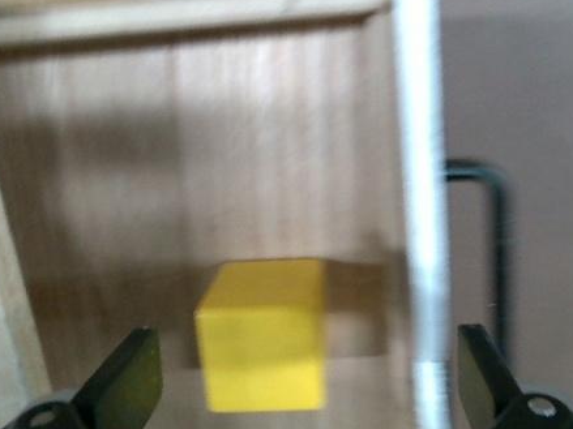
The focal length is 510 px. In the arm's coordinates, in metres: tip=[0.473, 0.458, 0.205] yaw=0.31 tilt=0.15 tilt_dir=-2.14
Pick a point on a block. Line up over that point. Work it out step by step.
Block: at (259, 317)
Where the gripper would land: (335, 247)
Error right in the image ~ -0.022 m
Error up in the image ~ -0.008 m
Image right, in the arm's axes = (cos(yaw), sin(yaw)) = (cos(0.31), sin(0.31)) = (0.952, 0.305)
Image up, in the arm's axes = (-sin(yaw), cos(yaw)) = (-0.305, 0.952)
Move = error right * image right + error up * image up = -0.022 * (0.952, 0.305) + (-0.008) * (-0.305, 0.952) = (-0.019, -0.014) m
Goal = tip + move = (0.473, 0.458) + (-0.019, -0.014) = (0.454, 0.444) m
Distance to move = sqrt((-0.019)**2 + (-0.014)**2) = 0.024 m
Lined up to begin with (within 0.02 m)? 0.024 >= 0.02, so no
